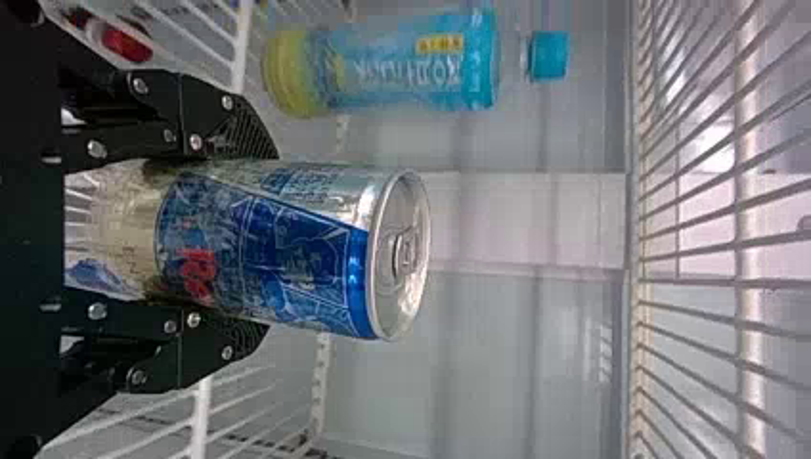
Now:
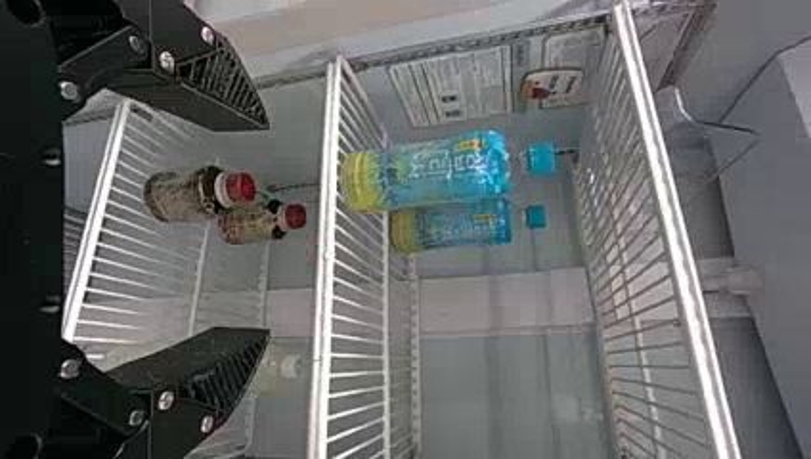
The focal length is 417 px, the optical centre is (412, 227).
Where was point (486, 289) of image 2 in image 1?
[452, 194]
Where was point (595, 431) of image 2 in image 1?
[594, 440]
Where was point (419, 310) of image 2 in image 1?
hidden
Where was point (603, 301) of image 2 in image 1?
[652, 234]
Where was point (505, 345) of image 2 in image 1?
[471, 287]
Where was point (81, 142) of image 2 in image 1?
out of view
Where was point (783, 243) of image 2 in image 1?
out of view
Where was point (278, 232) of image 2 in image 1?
hidden
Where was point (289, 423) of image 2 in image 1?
hidden
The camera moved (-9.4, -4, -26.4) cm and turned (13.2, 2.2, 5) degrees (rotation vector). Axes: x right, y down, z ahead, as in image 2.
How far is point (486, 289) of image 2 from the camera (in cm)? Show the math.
In image 1: (452, 194)
Lens distortion: small
Without the rotation = (452, 194) rotated by (-13.2, -2.2, -5) degrees = (437, 288)
Parallax in x = 437 - 486 = -49 px
Pixels from centre = 437 - 412 = 25 px
Depth = (focal length * move right - pixels from centre * move ahead) / parallax = (417 * (-9.4) - 25 * (-26.4)) / (-49) = (-3919.8 - (-660)) / (-49) = -3259.8 / (-49) = 66.5 cm
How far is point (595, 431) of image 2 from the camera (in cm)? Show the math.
In image 1: (594, 440)
Lens distortion: small
Without the rotation = (594, 440) rotated by (-13.2, -2.2, -5) degrees = (627, 554)
Parallax in y = 554 - 431 = 123 px
Pixels from centre = 554 - 227 = 327 px
Depth = (focal length * move down - pixels from centre * move ahead) / parallax = (417 * (-4) - 327 * (-26.4)) / 123 = (-1668 - (-8632.8)) / 123 = 6964.8 / 123 = 56.6 cm
